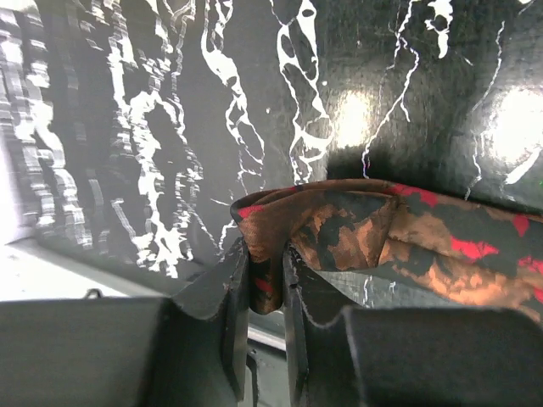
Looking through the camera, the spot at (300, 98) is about 7.6 in away.
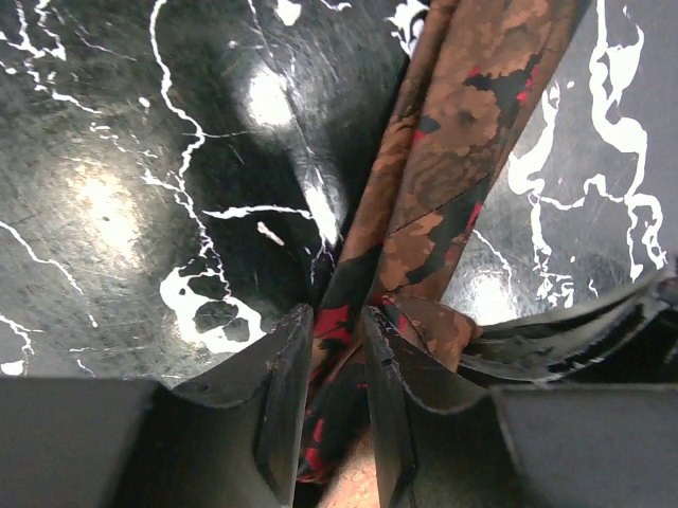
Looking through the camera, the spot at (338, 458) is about 5.8 in away.
